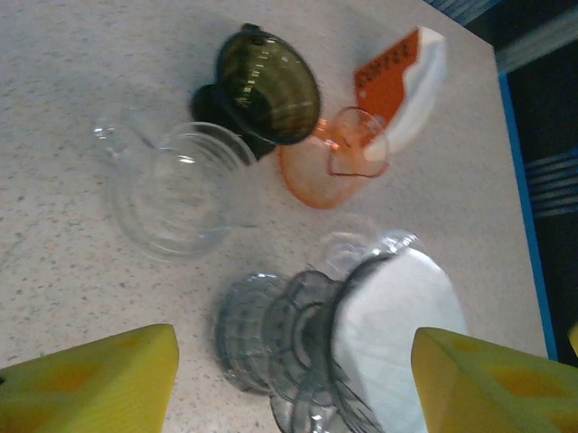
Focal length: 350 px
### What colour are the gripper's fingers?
Yellow-green

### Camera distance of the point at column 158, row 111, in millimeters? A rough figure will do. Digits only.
328

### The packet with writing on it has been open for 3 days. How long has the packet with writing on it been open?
It has been open for 3 days.

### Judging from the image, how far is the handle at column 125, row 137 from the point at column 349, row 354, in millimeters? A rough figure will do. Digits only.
260

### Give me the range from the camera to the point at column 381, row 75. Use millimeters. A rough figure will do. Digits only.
447

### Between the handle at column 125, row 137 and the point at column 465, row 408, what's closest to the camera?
point at column 465, row 408

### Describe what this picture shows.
A gripper with two yellow-green fingers is held over a speckled surface with several pieces of glassware, a dark cone-shaped item, and an orange and white coffee packet.

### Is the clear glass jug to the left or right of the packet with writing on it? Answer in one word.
Left

